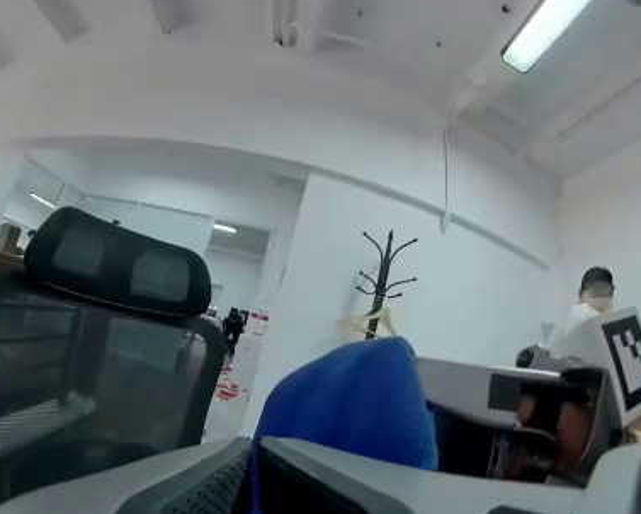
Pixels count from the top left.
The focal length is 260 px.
1. How far does the camera sit from the spot at pixel 201,392?
0.5 m
2. Report the depth value at the spot at pixel 22,358.
0.2 m
3. Checking: how far is the spot at pixel 437,266 from my camera right now?
1.9 m
4. What's the camera depth reading for the spot at pixel 339,274?
1.7 m
5. Quick one: depth of the spot at pixel 354,125?
2.0 m
6. Say how far the spot at pixel 437,266 is from the spot at pixel 175,143.
2.1 m
7. in the picture how much farther away the spot at pixel 274,269 is than the spot at pixel 175,143
1.7 m
